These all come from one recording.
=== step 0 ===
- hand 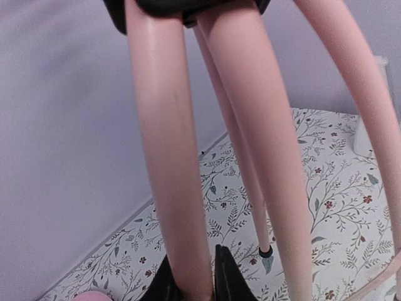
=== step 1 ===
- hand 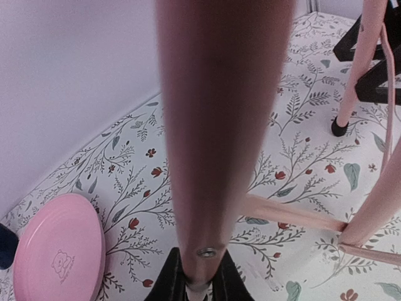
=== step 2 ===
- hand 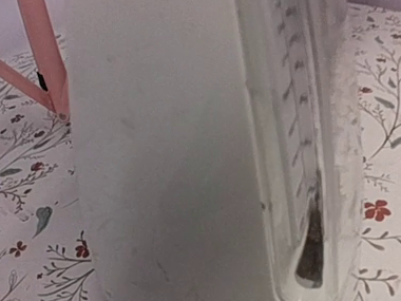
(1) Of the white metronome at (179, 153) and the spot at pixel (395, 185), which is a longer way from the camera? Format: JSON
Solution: {"result": "spot at pixel (395, 185)"}
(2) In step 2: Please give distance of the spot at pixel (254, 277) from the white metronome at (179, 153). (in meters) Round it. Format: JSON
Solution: {"result_m": 0.04}
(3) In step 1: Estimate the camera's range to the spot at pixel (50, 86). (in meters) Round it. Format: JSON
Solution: {"result_m": 0.32}
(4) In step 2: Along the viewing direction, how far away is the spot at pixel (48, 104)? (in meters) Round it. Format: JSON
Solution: {"result_m": 0.29}
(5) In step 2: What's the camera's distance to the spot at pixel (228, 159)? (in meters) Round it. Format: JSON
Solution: {"result_m": 0.08}
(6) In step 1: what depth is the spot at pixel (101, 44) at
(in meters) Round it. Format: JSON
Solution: {"result_m": 0.34}
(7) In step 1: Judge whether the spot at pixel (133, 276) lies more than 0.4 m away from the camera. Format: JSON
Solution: {"result": false}
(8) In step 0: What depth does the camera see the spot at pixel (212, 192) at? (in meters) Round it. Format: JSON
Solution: {"result_m": 0.49}
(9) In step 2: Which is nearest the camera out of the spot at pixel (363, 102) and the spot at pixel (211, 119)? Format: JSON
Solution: {"result": "spot at pixel (211, 119)"}
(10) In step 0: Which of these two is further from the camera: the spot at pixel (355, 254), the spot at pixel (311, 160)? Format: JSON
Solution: {"result": "spot at pixel (311, 160)"}
